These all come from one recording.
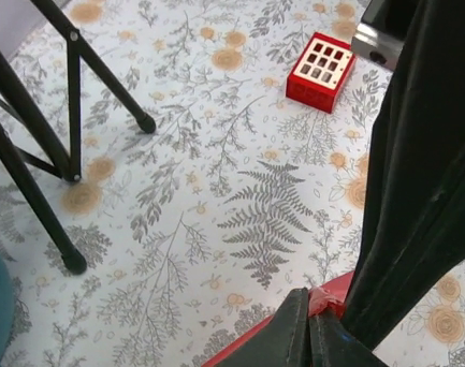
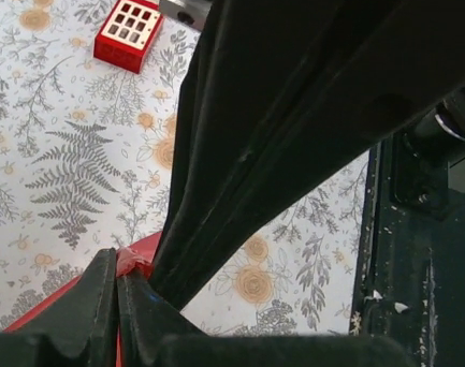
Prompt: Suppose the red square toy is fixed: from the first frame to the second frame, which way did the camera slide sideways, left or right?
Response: Right

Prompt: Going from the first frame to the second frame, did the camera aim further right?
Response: Yes

